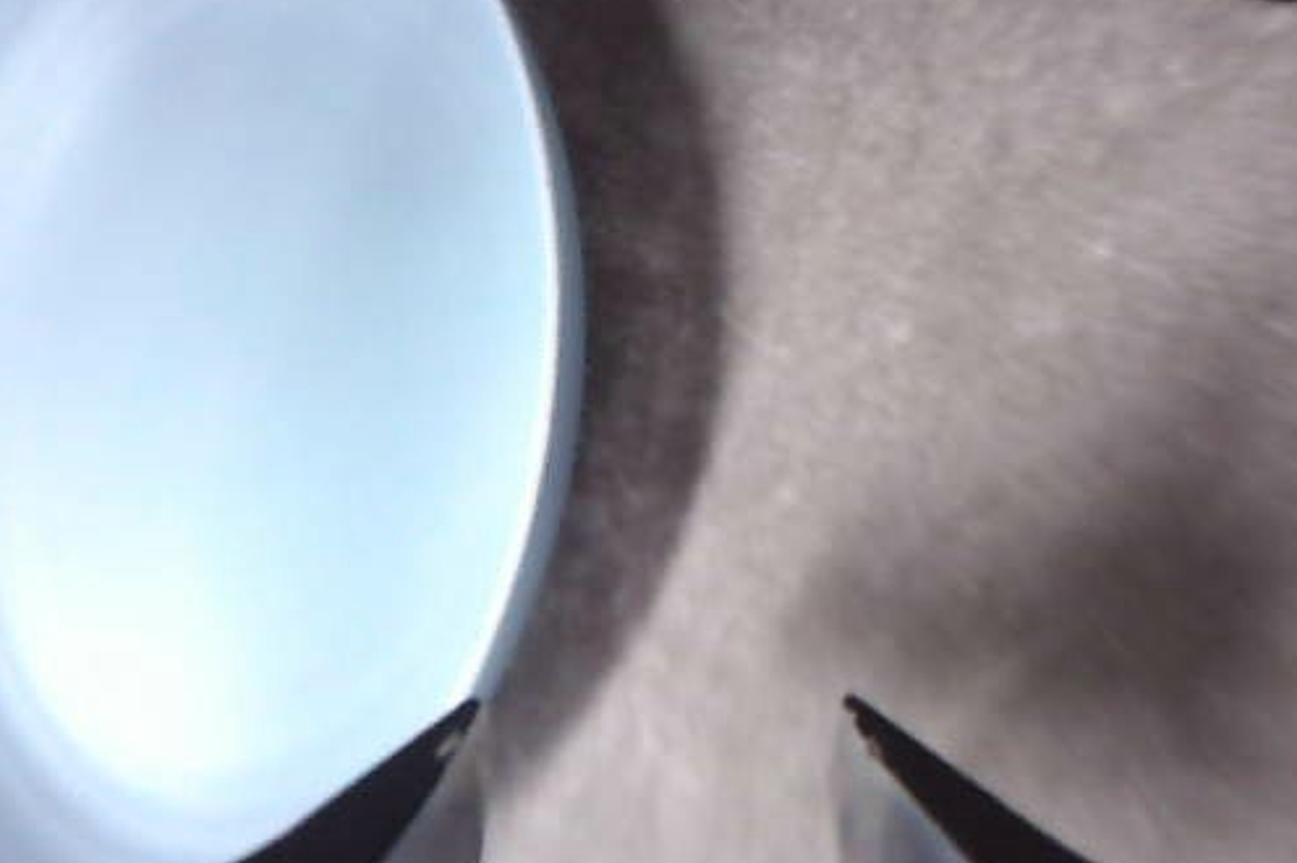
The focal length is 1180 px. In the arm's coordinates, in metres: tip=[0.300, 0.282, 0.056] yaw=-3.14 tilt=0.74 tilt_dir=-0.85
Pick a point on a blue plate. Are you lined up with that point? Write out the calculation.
Blue plate: at (200, 375)
Where the gripper would land, going straight down: (829, 767)
Offset right in the image ≈ -0.126 m
Offset up in the image ≈ 0.069 m
Image right, in the arm's axes = (cos(yaw), sin(yaw)) = (cos(-3.14), sin(-3.14)) = (-1.000, -0.002)
Image up, in the arm's axes = (-sin(yaw), cos(yaw)) = (0.002, -1.000)
Move = offset right × image right + offset up × image up = -0.126 × (-1.000, -0.002) + 0.069 × (0.002, -1.000) = (0.126, -0.069) m
Target = tip + move = (0.300, 0.282) + (0.126, -0.069) = (0.426, 0.213) m
Length of the move = √(0.126² + (-0.069)²) = 0.144 m
Lined up (within 0.02 m)? 0.144 ≥ 0.02, so no
